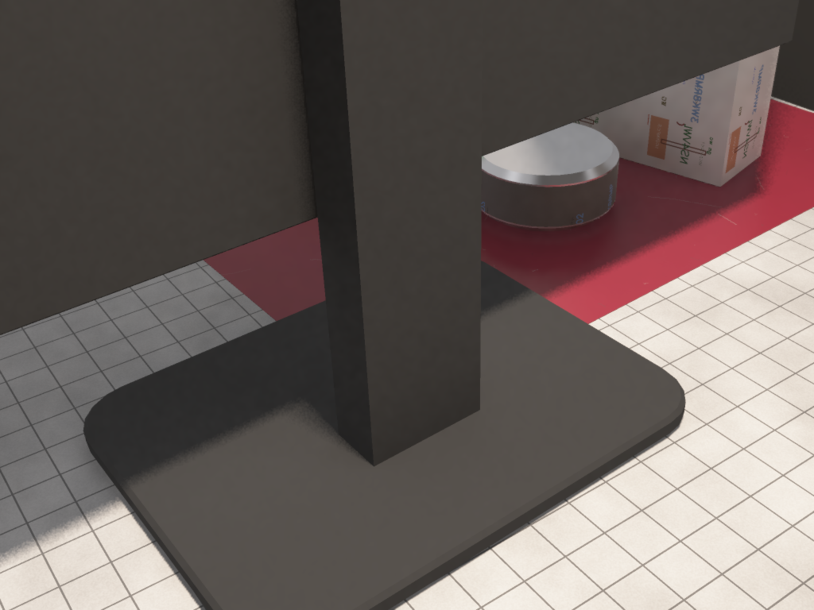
far object the can at (552, 179) vs point (173, 491): can at (552, 179)
point (487, 25)-to-point (784, 46) depth gap (millimeters): 644
depth difference (point (780, 0) farther than point (474, 264)) (millimeters): 93
true distance the can at (552, 179) to point (784, 46) (millimeters): 588
depth reading for point (532, 219) (millimeters): 556
